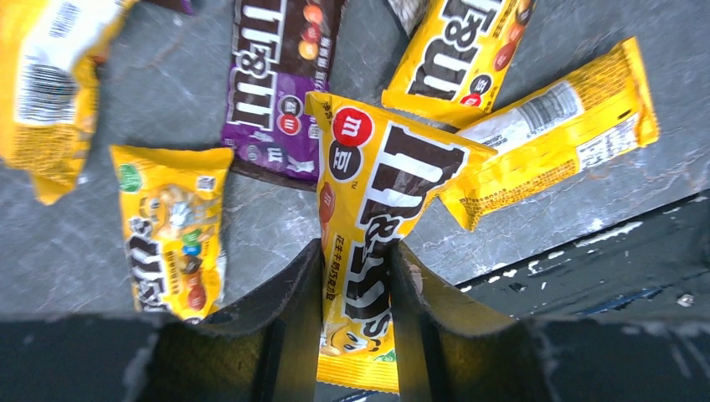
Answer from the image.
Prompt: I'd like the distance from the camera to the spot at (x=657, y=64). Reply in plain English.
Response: Looks like 8.2 inches.

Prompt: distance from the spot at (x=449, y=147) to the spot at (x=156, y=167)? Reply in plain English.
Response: Just about 5.9 inches.

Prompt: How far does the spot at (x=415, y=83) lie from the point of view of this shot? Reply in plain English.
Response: Its depth is about 7.3 inches.

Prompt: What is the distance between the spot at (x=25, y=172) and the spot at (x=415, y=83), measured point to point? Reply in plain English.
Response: Approximately 8.7 inches.

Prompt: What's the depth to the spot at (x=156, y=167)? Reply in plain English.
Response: Looks like 7.3 inches.

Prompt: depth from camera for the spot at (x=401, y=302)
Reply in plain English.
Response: It's 3.9 inches away.

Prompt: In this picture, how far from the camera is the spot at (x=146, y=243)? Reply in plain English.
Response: Roughly 7.5 inches.

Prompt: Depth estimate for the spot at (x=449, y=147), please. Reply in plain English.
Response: That's 4.3 inches.

